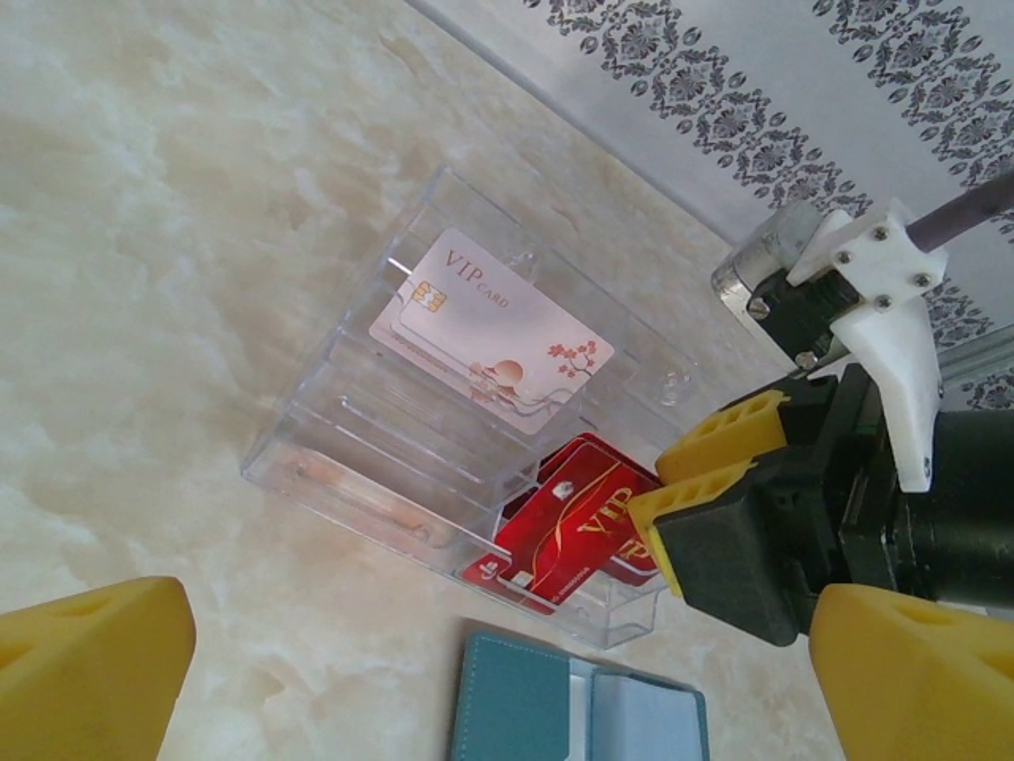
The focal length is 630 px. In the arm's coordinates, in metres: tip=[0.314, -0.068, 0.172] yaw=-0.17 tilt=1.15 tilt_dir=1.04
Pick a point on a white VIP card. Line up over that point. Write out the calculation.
White VIP card: at (466, 321)
Spot straight below the gripper: (193, 699)
Error right in the picture ≈ 0.048 m
Error up in the picture ≈ 0.130 m
Picture right, in the arm's axes = (cos(yaw), sin(yaw)) = (cos(-0.17), sin(-0.17)) = (0.986, -0.169)
Picture up, in the arm's axes = (-sin(yaw), cos(yaw)) = (0.169, 0.986)
Move = error right × picture right + error up × picture up = 0.048 × (0.986, -0.169) + 0.130 × (0.169, 0.986) = (0.069, 0.120) m
Goal = tip + move = (0.314, -0.068) + (0.069, 0.120) = (0.383, 0.052) m
Distance to move = √(0.069² + 0.120²) = 0.138 m
Lined up to begin with (within 0.02 m)? 0.138 ≥ 0.02, so no
